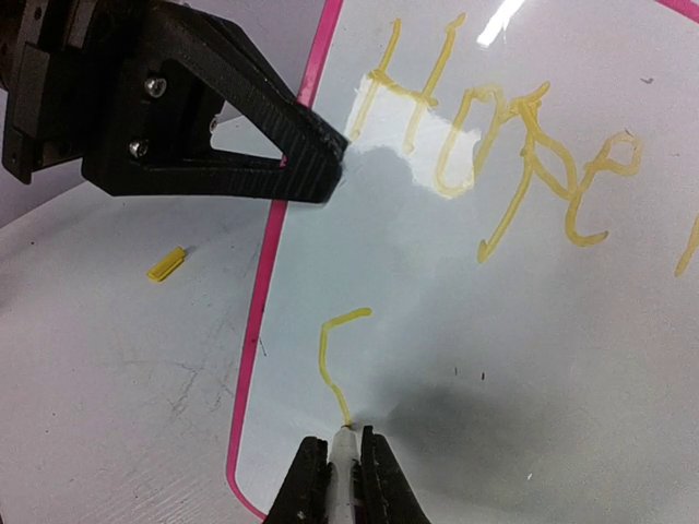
Is the distance from the camera to point <504, 122> smaller than the distance from the camera to point <37, 311>?
a) Yes b) No
a
I want to know how far point <555, 328> is from the camera.
a) 0.05 meters b) 0.22 meters c) 0.10 meters d) 0.46 meters
c
Of point <382, 80> and point <295, 334>, which is a longer way from the camera?
a) point <382, 80> b) point <295, 334>
b
How far back from the lens is point <178, 30>?
a) 0.09 meters b) 0.19 meters
a
distance from point <295, 334> to point <178, 30>?
a) 0.11 meters b) 0.22 meters c) 0.03 meters d) 0.06 meters
a
How far would I have to move to get from point <555, 328> to point <37, 311> in a straight line?
a) 0.42 meters b) 0.14 meters c) 0.73 meters d) 0.24 meters
a
